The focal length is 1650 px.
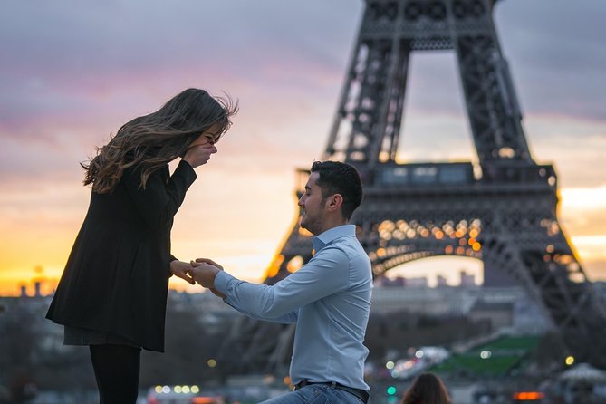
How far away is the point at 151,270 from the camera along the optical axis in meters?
6.22

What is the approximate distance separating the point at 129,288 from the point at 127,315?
102mm

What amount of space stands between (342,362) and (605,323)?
42.9 metres

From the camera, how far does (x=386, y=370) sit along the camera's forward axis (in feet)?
261

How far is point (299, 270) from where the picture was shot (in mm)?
6422

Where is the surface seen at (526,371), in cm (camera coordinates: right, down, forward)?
(872, 662, 6419)

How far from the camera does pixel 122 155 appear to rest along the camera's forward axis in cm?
627

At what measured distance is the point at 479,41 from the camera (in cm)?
4797

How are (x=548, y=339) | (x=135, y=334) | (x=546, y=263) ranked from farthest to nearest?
1. (x=548, y=339)
2. (x=546, y=263)
3. (x=135, y=334)

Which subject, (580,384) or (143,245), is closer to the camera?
(143,245)

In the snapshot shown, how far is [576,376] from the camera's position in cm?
5019

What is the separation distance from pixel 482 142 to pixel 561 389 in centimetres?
1032

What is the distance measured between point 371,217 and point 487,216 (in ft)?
11.1

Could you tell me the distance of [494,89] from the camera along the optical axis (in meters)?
47.5

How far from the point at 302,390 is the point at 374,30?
41668 millimetres

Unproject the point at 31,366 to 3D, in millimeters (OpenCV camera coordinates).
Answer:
(-11978, 7247, 72562)

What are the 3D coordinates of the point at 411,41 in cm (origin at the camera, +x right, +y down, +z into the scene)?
(323, -478, 4891)

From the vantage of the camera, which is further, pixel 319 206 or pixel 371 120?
pixel 371 120

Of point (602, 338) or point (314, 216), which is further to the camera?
point (602, 338)

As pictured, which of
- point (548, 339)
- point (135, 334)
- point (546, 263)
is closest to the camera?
point (135, 334)

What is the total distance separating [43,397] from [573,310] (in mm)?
24474

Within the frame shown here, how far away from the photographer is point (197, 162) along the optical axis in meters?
6.53

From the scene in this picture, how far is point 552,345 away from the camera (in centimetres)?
5744
